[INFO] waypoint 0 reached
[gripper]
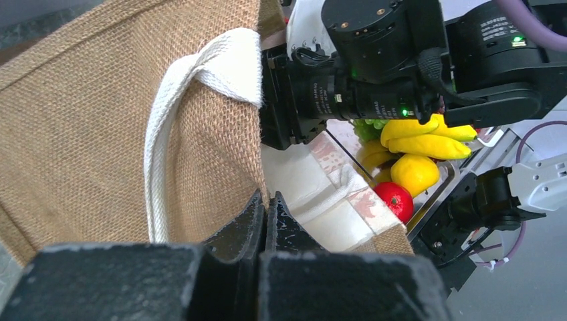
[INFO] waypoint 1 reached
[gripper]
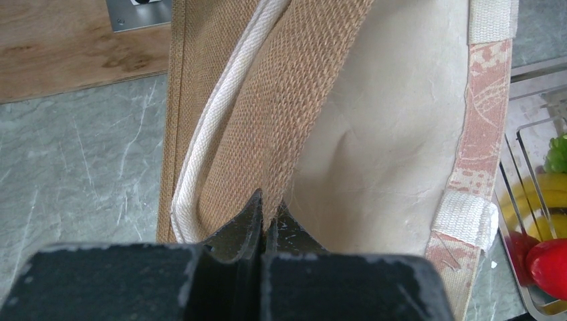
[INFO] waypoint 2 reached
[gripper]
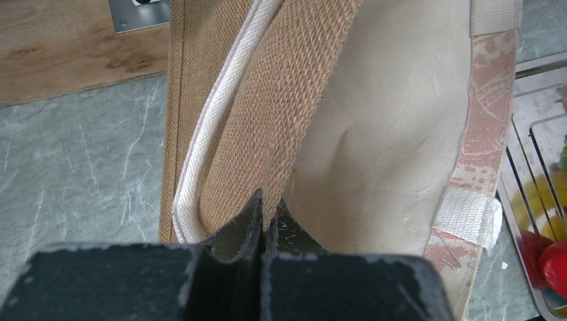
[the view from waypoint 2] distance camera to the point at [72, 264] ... 3 centimeters
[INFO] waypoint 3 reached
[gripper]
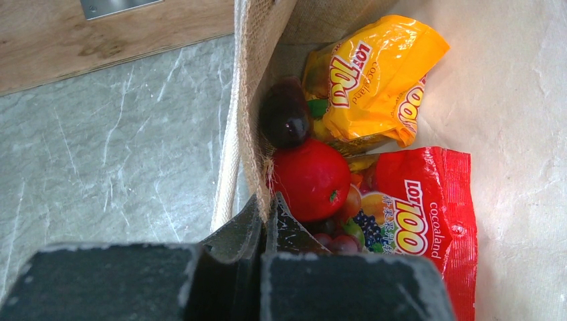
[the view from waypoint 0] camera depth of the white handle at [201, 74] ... 14 centimeters
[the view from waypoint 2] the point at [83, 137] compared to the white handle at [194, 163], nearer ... the white handle at [194, 163]
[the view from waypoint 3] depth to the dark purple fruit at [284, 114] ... 23 centimeters
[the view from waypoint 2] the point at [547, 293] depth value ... 38 centimeters
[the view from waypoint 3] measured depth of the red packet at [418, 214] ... 23 centimeters
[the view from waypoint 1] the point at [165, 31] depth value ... 37 centimeters
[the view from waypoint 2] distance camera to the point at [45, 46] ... 35 centimeters
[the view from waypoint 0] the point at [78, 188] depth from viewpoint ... 22 centimeters
